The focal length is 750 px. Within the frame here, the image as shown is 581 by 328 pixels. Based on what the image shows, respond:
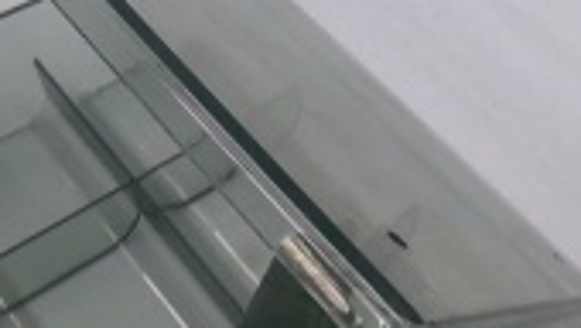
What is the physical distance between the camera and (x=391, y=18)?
0.30 m

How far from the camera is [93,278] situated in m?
0.23

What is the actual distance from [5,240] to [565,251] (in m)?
0.18

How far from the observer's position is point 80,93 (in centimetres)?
27.6

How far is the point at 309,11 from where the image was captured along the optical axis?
0.992ft

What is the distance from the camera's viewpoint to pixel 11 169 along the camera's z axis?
0.26 metres

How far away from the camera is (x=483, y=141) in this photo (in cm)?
26.5

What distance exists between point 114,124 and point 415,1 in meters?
0.13

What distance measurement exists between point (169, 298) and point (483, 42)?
6.20 inches

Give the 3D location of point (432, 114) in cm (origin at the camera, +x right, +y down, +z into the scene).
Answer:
(5.2, -1.8, 27.1)

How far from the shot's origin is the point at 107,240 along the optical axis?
0.24 metres

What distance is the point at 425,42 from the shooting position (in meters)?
0.29

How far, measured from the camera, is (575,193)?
25.1cm

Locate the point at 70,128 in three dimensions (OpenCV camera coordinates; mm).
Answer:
(-73, -11, 268)

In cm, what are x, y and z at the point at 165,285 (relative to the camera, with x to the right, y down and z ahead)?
(-3.7, 3.7, 23.2)
